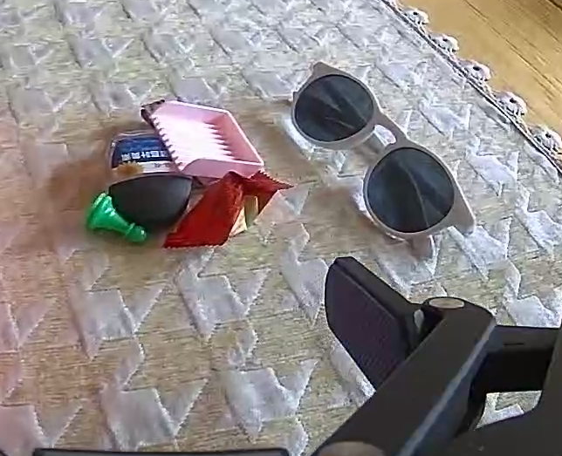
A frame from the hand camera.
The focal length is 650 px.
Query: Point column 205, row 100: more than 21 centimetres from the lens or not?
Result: Yes
